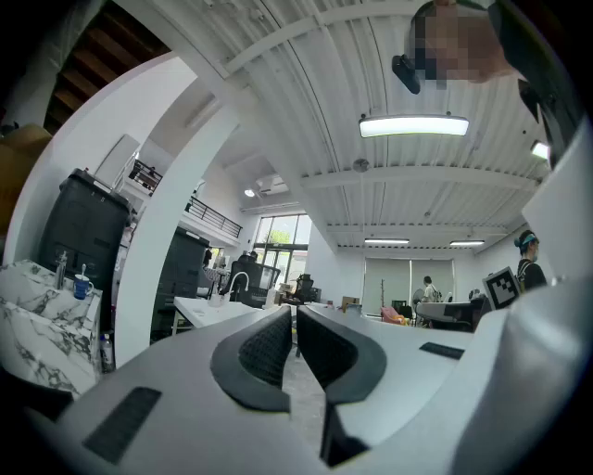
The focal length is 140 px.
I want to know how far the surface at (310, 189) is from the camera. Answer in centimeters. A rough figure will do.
around 256 cm
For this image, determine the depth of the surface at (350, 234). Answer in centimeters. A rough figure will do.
around 423 cm
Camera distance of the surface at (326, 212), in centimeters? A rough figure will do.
around 331 cm
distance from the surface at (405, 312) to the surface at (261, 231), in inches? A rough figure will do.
around 281 in
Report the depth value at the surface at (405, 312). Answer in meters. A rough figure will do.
around 3.21 m
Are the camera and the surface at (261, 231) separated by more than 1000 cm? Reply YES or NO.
NO
